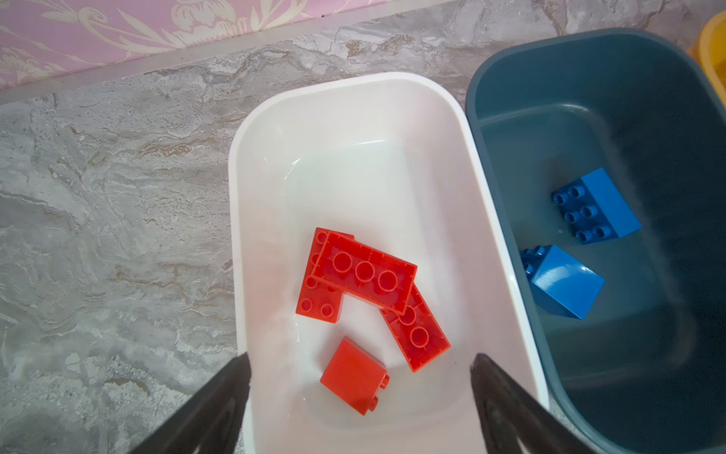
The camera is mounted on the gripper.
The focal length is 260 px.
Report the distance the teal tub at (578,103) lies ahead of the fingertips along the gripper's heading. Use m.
That'd be 0.189 meters.
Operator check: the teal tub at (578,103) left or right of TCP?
Right!
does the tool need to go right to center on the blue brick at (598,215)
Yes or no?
yes
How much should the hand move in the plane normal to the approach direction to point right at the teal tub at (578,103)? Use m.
Move the gripper 0.203 meters to the right and 0.075 meters up.
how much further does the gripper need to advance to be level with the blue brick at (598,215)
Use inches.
4.2 inches from the fingertips.
